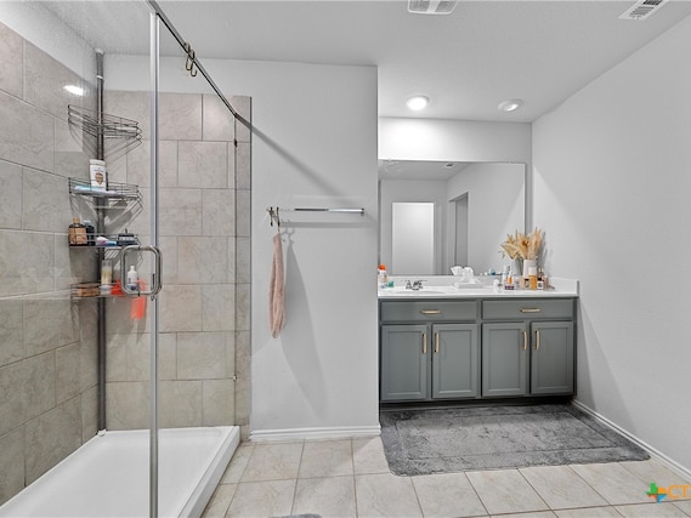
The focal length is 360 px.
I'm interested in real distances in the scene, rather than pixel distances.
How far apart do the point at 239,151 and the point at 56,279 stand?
1.34 meters

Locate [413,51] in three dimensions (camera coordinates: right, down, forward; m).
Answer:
(0.42, -1.26, 2.19)

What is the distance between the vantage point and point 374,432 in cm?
234

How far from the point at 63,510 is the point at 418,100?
2.95 metres

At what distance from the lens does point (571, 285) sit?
8.88 ft

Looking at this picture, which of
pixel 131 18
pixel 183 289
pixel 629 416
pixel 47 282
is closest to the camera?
pixel 47 282

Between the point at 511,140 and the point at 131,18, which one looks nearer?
the point at 131,18

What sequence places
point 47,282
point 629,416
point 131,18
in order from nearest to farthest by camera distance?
point 47,282, point 131,18, point 629,416

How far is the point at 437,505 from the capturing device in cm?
168

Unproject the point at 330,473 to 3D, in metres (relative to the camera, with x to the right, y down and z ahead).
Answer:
(-0.07, 1.15, 1.95)

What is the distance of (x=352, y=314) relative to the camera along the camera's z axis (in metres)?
2.37

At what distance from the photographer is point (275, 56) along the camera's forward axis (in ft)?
7.47

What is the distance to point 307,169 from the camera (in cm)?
234

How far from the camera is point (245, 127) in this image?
230 cm

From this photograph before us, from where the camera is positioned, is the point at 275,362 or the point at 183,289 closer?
the point at 183,289

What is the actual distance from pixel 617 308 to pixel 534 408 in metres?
0.96

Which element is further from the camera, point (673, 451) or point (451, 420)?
point (451, 420)

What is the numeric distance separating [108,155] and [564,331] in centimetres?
298

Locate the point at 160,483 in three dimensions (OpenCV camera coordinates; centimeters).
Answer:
(-74, 91, 151)

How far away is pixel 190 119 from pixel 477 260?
8.16 ft

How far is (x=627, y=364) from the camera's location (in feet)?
7.19

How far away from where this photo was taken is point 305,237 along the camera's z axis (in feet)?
7.70

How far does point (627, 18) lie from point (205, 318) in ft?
8.76
